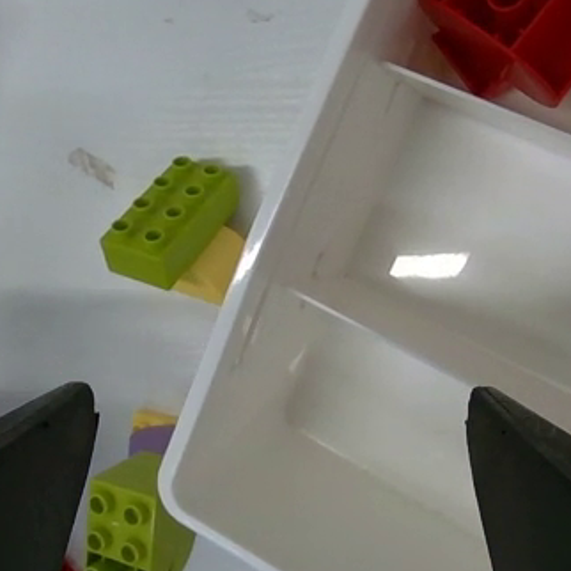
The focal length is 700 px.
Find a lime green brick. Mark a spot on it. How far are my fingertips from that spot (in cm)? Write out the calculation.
Where the fingertips would meet: at (277, 402), depth ≈ 14.9 cm
Lime green brick: at (188, 203), depth ≈ 30.5 cm
Forward = object depth − fingertip depth = 30.5 − 14.9 = 15.6 cm
Right of the fingertips ≈ -4.5 cm
Down from the fingertips ≈ -6.7 cm
Total distance = √(forward² + right² + down²) = √(15.6² + (-4.5)² + (-6.7)²) = 17.6 cm
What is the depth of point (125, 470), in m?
0.289
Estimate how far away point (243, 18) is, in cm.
32.2
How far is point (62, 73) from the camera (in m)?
0.360
